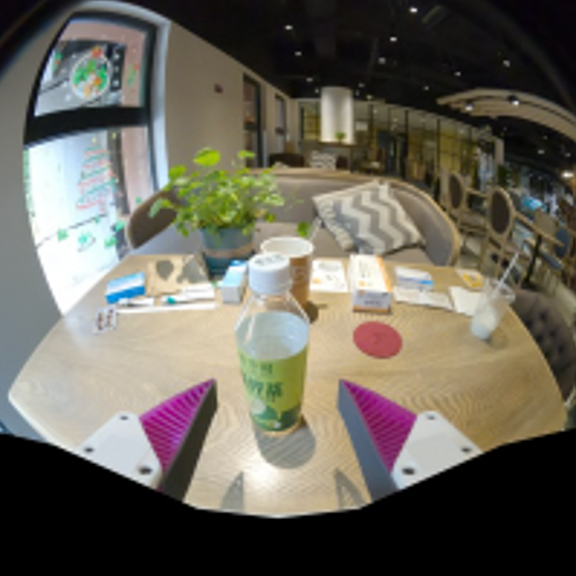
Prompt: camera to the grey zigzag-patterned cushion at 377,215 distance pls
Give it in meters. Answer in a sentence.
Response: The z-distance from the camera to the grey zigzag-patterned cushion at 377,215 is 1.232 m.

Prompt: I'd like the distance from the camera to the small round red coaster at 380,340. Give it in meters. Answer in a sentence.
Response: The distance between the lens and the small round red coaster at 380,340 is 0.412 m.

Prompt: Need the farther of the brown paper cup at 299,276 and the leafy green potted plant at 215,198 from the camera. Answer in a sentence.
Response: Of the brown paper cup at 299,276 and the leafy green potted plant at 215,198, the more remote from the camera is the leafy green potted plant.

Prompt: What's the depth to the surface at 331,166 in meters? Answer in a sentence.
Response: The z-distance from the camera to the surface at 331,166 is 3.605 m.

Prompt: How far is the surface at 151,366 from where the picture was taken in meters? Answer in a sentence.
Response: The camera depth at the surface at 151,366 is 0.347 m.

